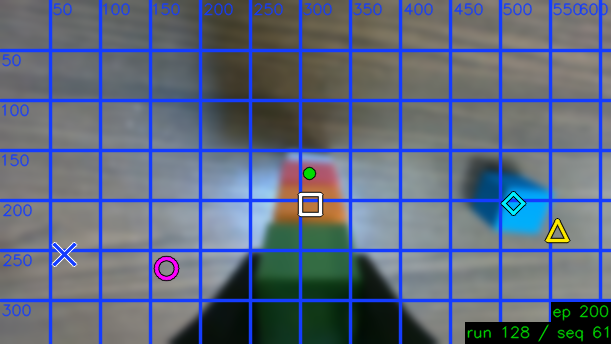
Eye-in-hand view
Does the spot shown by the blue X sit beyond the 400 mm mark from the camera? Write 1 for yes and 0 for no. 0
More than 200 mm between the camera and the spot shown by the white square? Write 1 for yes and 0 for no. 0
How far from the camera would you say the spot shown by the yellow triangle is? 203 mm.
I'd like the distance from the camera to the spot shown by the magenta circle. 207 mm.
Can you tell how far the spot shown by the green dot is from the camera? 142 mm.
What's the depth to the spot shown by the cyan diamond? 167 mm.
